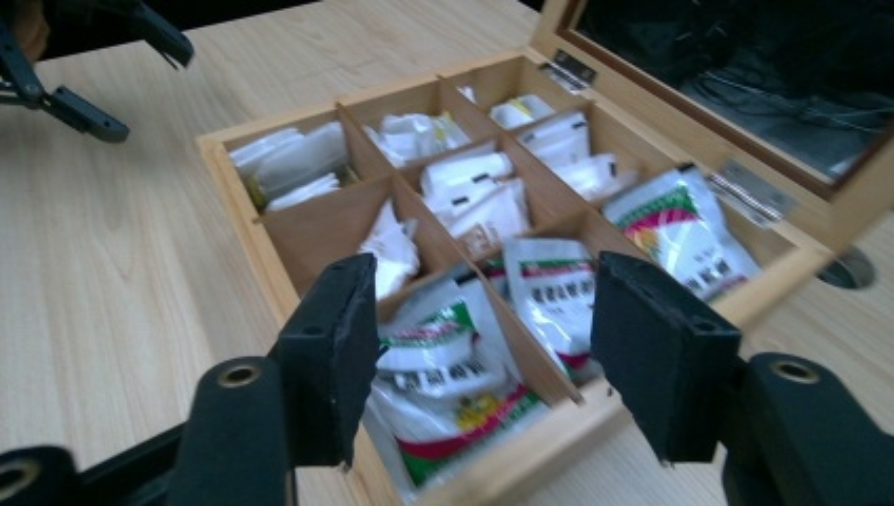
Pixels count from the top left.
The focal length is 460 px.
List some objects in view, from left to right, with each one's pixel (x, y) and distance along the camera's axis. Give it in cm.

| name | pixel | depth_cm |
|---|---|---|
| white plastic snack packet | [247, 159] | 24.3 |
| white plastic snack packet | [302, 161] | 26.1 |
| small white packet | [327, 182] | 25.9 |
| white plastic snack packet | [391, 243] | 21.7 |
| small white packet | [410, 135] | 27.3 |
| small white packet | [441, 176] | 24.3 |
| white plastic snack packet | [443, 388] | 17.2 |
| white plastic snack packet | [498, 216] | 24.3 |
| small white packet | [507, 114] | 32.1 |
| small white packet | [532, 104] | 32.2 |
| white plastic snack packet | [551, 285] | 20.6 |
| small white packet | [564, 123] | 27.5 |
| wooden compartment box | [652, 129] | 26.6 |
| white plastic snack packet | [675, 218] | 23.7 |

